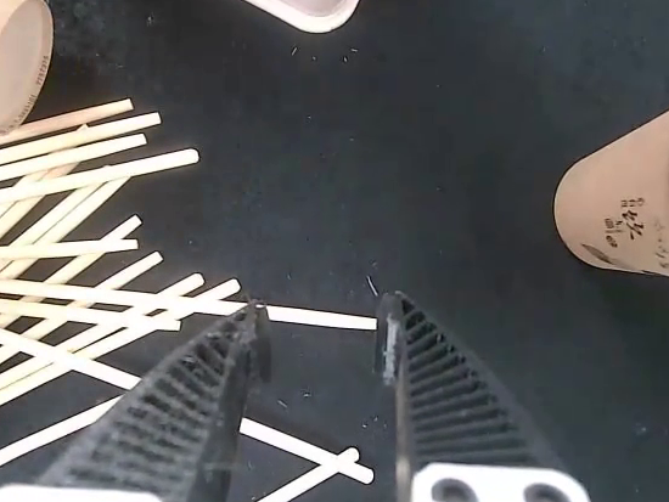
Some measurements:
What's the depth of the spot at (194, 119) in this frame (cm)? Answer: 22.7
Can you tell how far the stacked paper cups seen at (641, 196) is from the camera (cm)? Answer: 18.4
From where this photo was taken, how far away is the spot at (427, 328) (cm)? Answer: 12.1
how far away is the spot at (12, 34) from the camera in this shot
In cm, please. Answer: 16.9
How far back from the lens is the spot at (372, 151) (cm)? Answer: 23.5
Say which is nearer to the lens: the spot at (208, 388) or the spot at (201, 144). Answer: spot at (208, 388)
